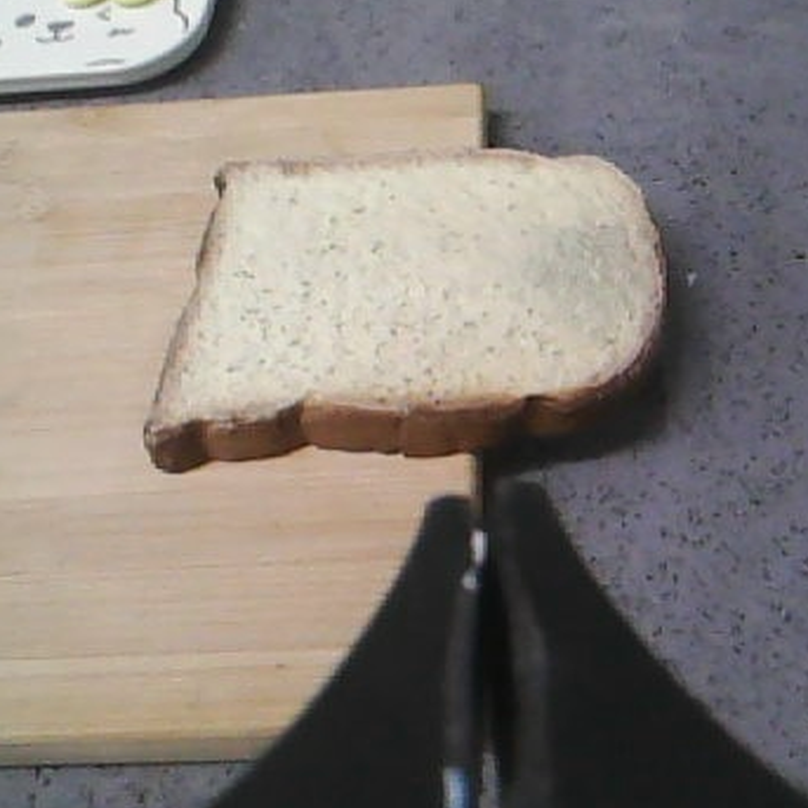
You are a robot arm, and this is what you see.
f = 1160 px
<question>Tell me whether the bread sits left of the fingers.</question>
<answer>Yes</answer>
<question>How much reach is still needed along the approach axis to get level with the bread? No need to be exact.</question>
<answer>20 cm</answer>
